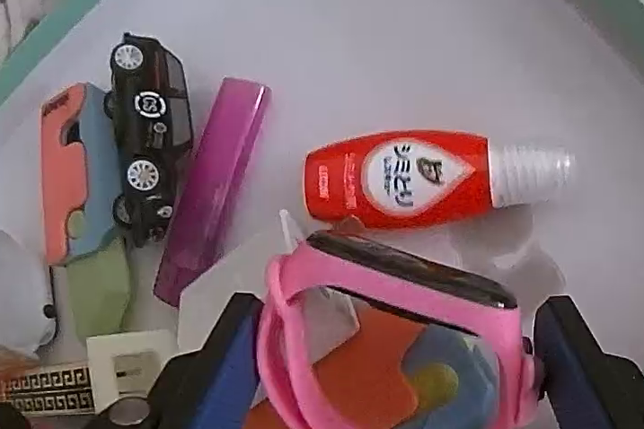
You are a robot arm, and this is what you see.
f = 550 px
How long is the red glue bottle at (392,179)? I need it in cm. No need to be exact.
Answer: 7 centimetres.
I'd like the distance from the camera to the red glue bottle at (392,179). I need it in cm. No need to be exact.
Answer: 15 centimetres.
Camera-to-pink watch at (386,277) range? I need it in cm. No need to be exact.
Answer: 10 centimetres.
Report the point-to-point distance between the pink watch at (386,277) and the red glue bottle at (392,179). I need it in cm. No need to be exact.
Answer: 5 centimetres.
